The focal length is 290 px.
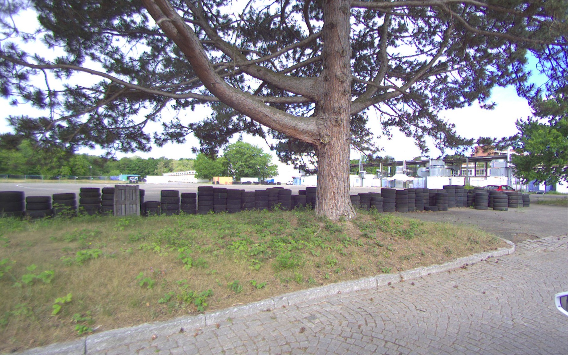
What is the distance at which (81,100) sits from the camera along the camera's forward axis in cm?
761

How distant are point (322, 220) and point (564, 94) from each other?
7.93 metres

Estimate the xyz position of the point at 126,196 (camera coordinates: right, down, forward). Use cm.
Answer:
(-555, 56, 1014)

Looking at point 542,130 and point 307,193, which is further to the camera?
point 542,130

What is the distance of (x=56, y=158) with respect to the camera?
7968 millimetres

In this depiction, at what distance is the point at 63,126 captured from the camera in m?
8.47

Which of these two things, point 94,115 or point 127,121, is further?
point 127,121

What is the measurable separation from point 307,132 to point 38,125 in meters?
6.68

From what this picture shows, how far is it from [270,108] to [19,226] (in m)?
6.29

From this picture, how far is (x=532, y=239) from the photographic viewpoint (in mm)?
7555

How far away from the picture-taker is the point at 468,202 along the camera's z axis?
1824 cm

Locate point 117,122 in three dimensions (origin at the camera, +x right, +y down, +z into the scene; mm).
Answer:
(-5045, -1639, 8686)

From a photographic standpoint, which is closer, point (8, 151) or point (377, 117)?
point (8, 151)

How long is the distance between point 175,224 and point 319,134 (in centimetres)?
441

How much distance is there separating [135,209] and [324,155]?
6.94 m

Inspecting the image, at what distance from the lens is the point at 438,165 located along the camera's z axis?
219 ft

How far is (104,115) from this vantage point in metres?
8.19

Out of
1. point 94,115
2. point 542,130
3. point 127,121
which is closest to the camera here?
point 94,115

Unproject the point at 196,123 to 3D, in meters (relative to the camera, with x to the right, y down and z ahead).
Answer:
(-3.47, -2.08, 11.26)

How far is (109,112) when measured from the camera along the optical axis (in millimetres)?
8326

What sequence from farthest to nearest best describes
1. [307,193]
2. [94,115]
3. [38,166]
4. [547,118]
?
[547,118] > [307,193] > [94,115] > [38,166]

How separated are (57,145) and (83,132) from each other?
785mm

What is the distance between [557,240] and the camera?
749 cm
